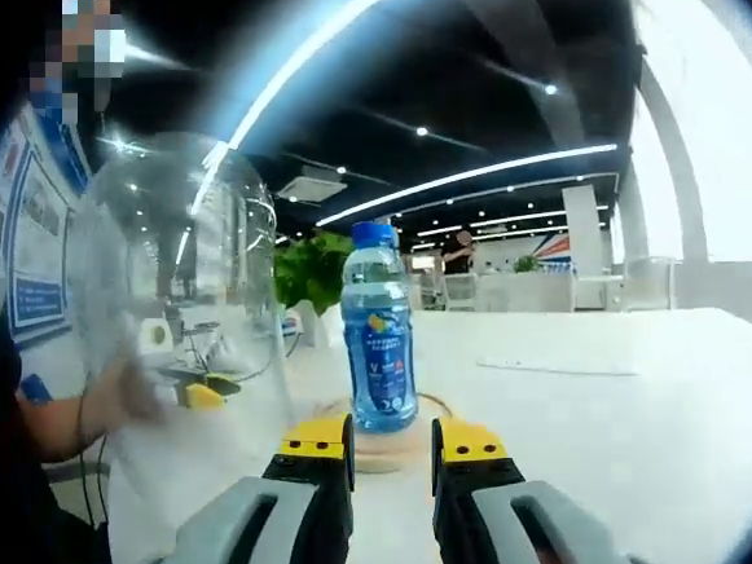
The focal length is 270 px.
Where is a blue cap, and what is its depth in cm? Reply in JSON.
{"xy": [366, 234], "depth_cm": 25.5}
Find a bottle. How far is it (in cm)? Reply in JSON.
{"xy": [376, 290], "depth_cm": 24.1}
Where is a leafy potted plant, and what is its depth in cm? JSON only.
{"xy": [526, 264], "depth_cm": 331.4}
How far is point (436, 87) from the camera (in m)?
2.240
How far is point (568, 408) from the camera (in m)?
0.257
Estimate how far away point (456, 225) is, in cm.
530.8
